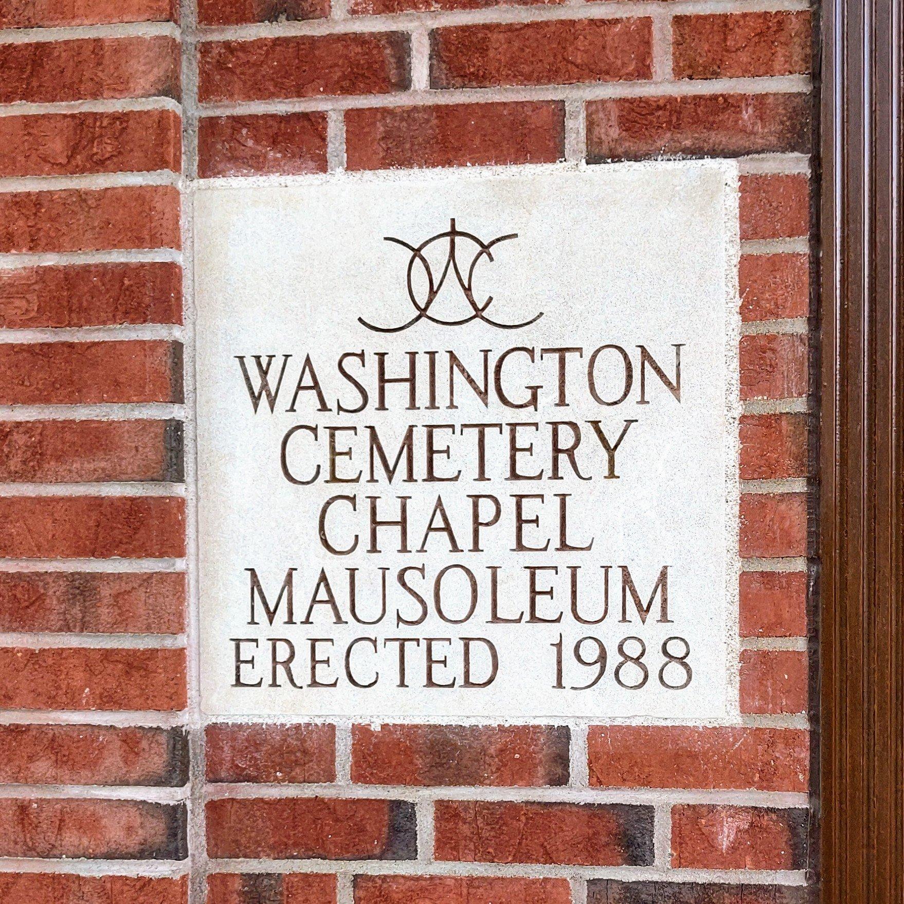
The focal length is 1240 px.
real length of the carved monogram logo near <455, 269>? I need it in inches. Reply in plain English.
About 6.1 inches.
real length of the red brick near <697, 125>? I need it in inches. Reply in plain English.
About 7.4 inches.
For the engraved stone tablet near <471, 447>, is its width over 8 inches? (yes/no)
Yes.
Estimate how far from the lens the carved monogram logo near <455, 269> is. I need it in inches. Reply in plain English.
Approximately 42.2 inches.
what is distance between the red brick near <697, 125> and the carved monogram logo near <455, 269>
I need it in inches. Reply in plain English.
Roughly 9.4 inches.
